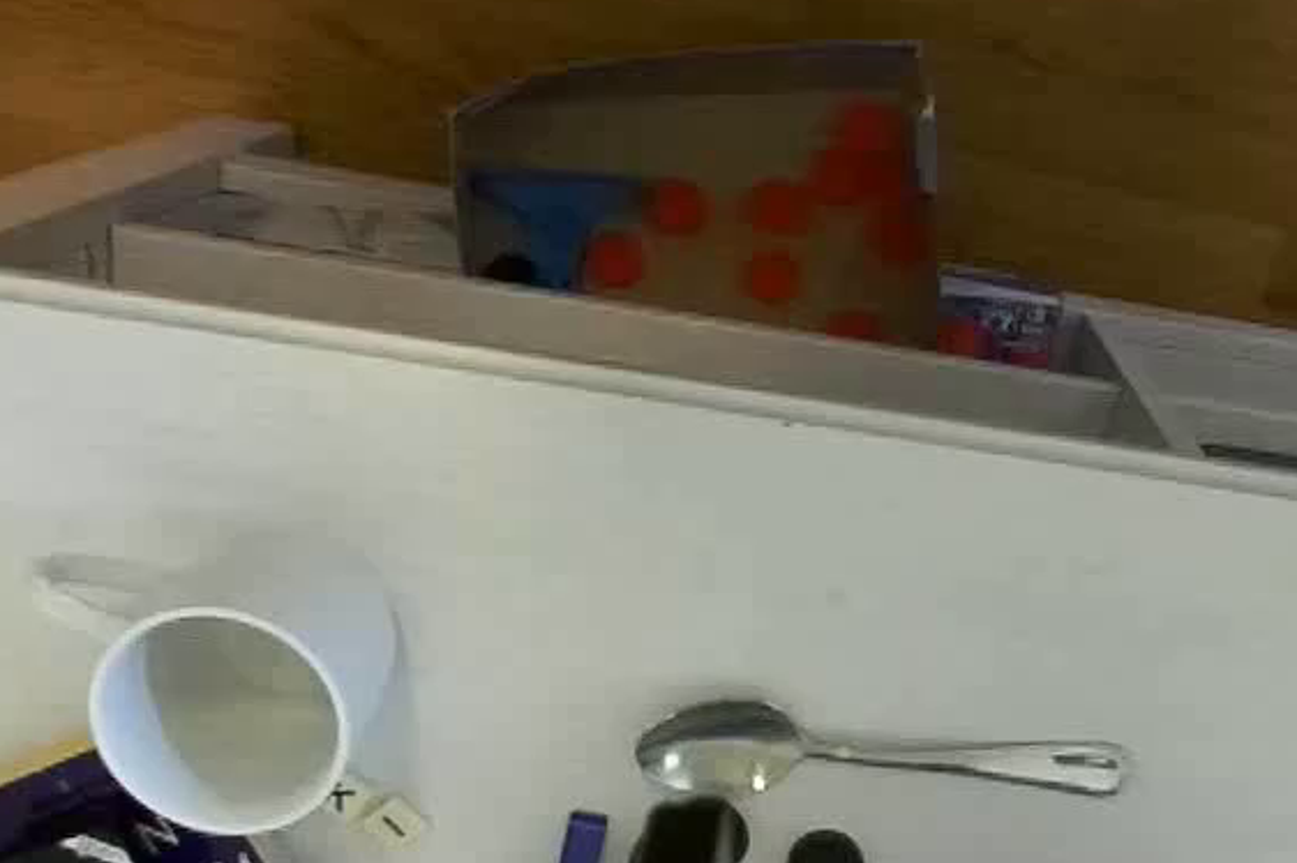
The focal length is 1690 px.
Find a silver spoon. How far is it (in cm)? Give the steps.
Position in the image: (725, 748)
Opposite edges: (635, 749), (1125, 749)
Apparent size = 1125 - 635 = 490 px
Actual size ~ 19.1 cm
Depth = focal length * actual size / apparent size = 1690 * 19.1 / 490 = 65.9 cm
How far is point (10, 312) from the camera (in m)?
0.594
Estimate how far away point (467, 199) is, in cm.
97.7
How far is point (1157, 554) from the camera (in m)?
0.635
